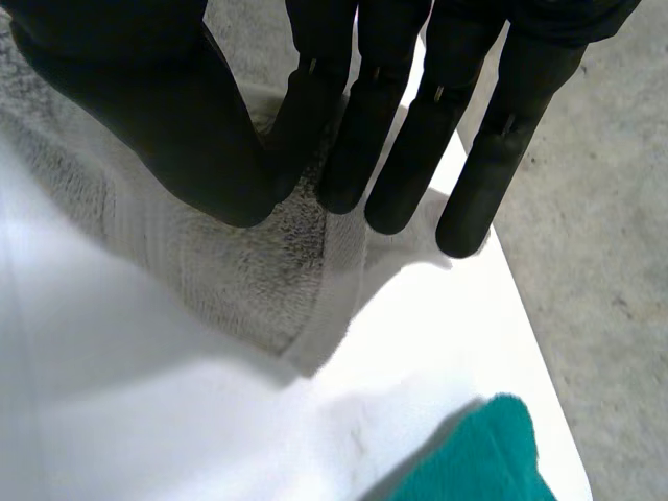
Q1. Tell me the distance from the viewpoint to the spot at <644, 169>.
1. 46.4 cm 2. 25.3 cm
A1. 1

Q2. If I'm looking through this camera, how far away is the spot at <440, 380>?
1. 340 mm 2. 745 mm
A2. 1

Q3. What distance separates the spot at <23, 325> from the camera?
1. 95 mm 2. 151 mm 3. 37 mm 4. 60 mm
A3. 2

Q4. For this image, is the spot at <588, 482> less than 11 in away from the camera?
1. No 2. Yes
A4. 1

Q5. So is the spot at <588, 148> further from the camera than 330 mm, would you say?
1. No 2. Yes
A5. 2

